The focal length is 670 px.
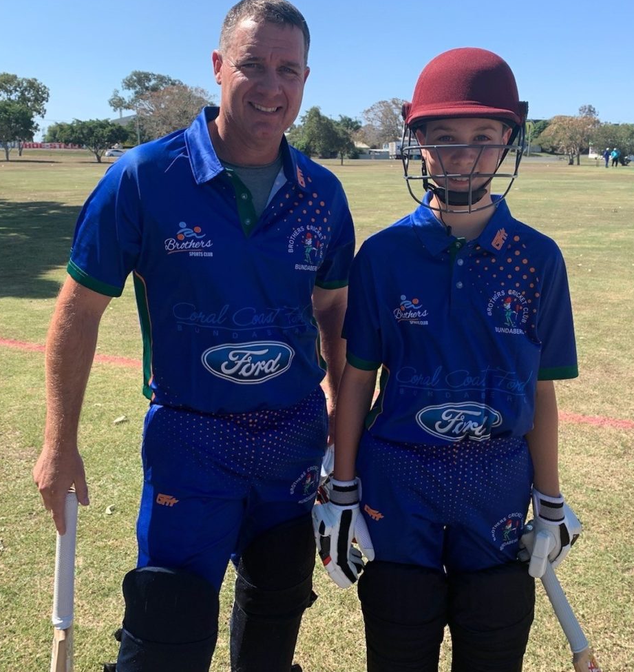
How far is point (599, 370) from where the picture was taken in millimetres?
6057

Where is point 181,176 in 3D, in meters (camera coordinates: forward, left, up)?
(2.11, 0.42, 0.50)

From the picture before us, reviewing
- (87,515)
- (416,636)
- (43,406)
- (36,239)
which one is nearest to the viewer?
(416,636)

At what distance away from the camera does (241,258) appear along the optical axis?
2.09 m

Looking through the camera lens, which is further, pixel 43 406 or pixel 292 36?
pixel 43 406

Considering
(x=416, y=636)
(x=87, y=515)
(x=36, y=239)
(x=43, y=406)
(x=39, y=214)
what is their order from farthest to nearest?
(x=39, y=214) → (x=36, y=239) → (x=43, y=406) → (x=87, y=515) → (x=416, y=636)

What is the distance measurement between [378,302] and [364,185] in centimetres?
2852

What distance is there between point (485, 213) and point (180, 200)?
98cm

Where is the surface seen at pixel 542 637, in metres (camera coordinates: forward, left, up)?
(2.88, -0.96, -1.28)

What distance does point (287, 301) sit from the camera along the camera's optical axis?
2.17m

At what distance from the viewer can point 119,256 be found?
2085mm

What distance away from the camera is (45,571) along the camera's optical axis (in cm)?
326

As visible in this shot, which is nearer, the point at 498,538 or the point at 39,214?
the point at 498,538

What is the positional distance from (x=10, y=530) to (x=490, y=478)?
267 centimetres

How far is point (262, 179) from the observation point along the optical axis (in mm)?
2225

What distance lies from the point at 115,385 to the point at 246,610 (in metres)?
3.72

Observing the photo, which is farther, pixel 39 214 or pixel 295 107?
pixel 39 214

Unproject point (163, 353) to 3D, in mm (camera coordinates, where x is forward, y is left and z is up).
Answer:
(2171, 495, -58)

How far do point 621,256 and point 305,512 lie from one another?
1097cm

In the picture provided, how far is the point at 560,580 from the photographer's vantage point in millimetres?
3219

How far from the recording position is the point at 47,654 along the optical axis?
2727 mm

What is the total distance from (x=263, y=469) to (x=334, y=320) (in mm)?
692

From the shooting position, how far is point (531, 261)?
2.06 metres
